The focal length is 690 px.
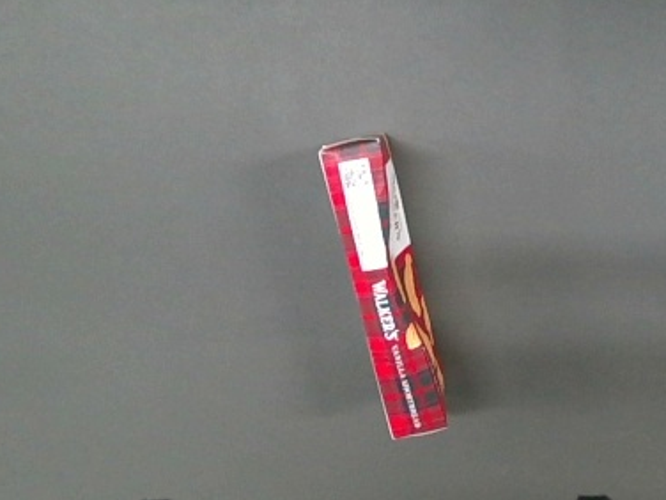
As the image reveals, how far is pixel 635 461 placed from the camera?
0.57 m

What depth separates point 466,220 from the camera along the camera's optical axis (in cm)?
54.4

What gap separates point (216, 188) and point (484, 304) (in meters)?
0.23

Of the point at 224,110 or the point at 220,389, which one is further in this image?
the point at 220,389

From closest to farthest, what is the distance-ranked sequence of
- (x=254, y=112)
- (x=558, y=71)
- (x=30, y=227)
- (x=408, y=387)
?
(x=408, y=387), (x=558, y=71), (x=254, y=112), (x=30, y=227)

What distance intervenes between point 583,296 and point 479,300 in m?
0.09

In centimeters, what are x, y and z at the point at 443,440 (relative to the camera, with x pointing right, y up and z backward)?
(9.7, -16.6, -58.5)

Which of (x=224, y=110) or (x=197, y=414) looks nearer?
(x=224, y=110)

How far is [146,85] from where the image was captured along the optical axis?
0.56 metres

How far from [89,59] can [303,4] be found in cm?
17.0

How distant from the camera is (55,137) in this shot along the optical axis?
0.57 meters

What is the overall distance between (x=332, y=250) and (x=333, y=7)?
18.6cm

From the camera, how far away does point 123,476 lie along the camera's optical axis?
630mm

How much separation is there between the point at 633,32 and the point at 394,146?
200mm

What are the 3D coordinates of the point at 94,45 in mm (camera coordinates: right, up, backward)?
(-178, 154, -555)

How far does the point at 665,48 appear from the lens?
0.50m

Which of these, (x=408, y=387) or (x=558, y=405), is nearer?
(x=408, y=387)

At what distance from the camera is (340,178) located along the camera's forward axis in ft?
1.47

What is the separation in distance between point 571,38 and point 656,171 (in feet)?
0.40

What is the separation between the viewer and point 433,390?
478mm

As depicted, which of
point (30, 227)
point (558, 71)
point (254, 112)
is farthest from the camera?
point (30, 227)

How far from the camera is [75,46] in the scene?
0.56 m

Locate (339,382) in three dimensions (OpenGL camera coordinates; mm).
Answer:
(6, -113, -587)
